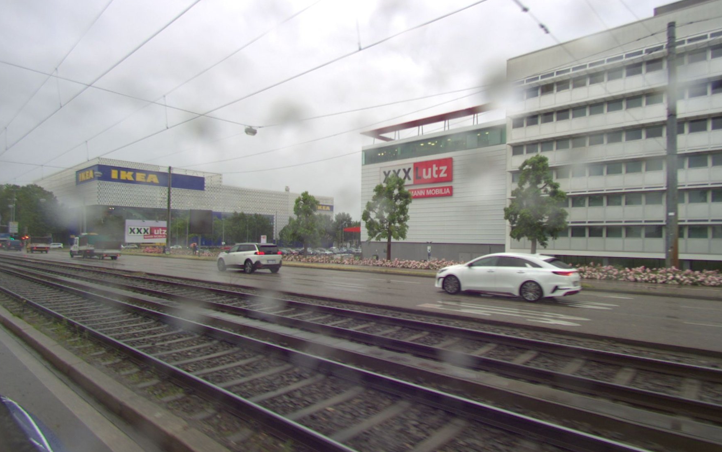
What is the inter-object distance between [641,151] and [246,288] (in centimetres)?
4545

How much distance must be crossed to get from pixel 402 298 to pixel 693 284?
1301cm

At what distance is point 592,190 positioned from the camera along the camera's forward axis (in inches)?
1823

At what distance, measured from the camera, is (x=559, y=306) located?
11.3 metres

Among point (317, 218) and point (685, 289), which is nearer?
point (685, 289)

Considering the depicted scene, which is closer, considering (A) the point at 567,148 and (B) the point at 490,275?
(B) the point at 490,275

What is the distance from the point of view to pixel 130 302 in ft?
38.2

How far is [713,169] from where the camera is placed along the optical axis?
39206 millimetres

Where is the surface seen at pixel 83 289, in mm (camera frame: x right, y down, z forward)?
(-9761, 2178, 14515)

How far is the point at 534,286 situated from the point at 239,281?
12.0 meters

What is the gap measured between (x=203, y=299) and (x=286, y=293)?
8.07ft

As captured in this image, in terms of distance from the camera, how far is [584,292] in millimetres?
11504

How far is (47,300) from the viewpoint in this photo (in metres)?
12.2

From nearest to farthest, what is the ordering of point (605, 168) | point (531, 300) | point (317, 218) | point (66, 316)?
point (66, 316)
point (531, 300)
point (317, 218)
point (605, 168)

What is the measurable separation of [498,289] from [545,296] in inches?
54.2

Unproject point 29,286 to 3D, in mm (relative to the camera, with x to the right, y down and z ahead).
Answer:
(-12722, 2244, 15894)

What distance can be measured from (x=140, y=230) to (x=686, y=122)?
84.8 metres

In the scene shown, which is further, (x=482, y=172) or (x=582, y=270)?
(x=482, y=172)

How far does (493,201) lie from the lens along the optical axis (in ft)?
237

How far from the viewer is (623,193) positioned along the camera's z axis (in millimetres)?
44226

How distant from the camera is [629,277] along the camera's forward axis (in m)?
18.5

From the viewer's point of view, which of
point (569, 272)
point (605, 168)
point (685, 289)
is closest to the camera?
point (569, 272)

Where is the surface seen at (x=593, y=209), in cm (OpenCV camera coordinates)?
(2631, -184, 4624)
